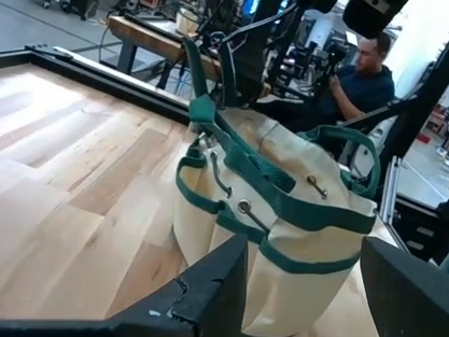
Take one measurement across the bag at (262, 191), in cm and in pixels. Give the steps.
True span ≈ 15.3 cm
Endpoints: (176, 186), (366, 198)
Span in pixels = sqrt((366 - 176)^2 + (198 - 186)^2) = 190 px
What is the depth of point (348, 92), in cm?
198.5
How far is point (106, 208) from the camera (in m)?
0.35
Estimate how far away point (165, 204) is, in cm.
40.4
